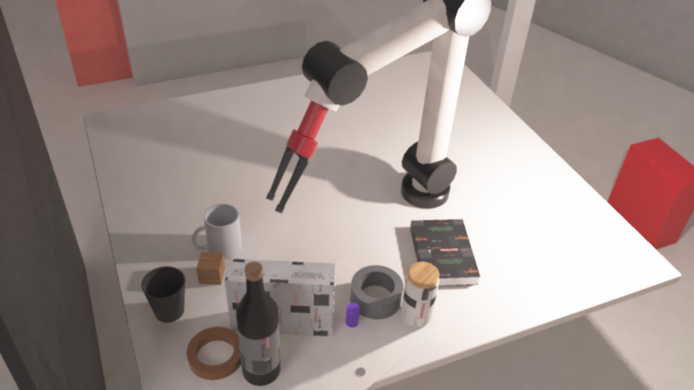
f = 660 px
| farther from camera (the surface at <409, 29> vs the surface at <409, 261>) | the surface at <409, 261> |
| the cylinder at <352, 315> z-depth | 138cm |
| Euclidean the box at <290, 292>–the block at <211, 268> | 24cm |
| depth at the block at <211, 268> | 145cm |
